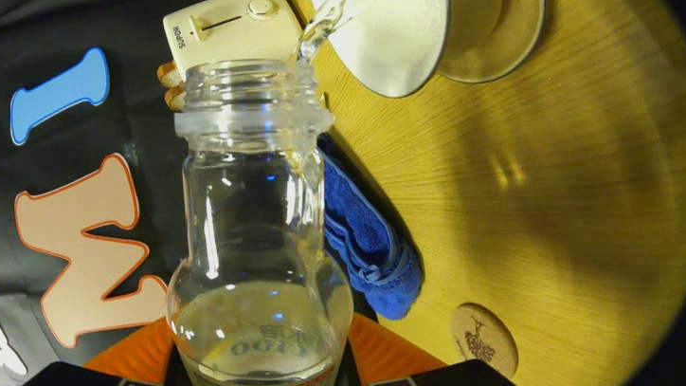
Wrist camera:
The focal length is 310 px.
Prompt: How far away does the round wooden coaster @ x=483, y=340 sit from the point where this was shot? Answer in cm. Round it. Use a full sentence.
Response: The round wooden coaster @ x=483, y=340 is at a depth of 20cm.

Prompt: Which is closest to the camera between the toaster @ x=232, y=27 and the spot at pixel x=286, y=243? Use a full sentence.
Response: The toaster @ x=232, y=27 and the spot at pixel x=286, y=243 differ in depth, and the closer of them is the spot at pixel x=286, y=243.

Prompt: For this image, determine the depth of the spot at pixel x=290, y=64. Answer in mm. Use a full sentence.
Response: Seen from the camera, the spot at pixel x=290, y=64 lies at a depth of 75mm.

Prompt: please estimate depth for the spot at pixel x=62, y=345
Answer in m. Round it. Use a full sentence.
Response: The camera is separated from the spot at pixel x=62, y=345 by 0.32m.

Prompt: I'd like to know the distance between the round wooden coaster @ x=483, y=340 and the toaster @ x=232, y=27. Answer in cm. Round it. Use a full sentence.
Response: The toaster @ x=232, y=27 lies at a distance from the round wooden coaster @ x=483, y=340 of about 41cm.

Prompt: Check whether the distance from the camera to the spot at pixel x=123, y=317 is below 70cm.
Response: Yes

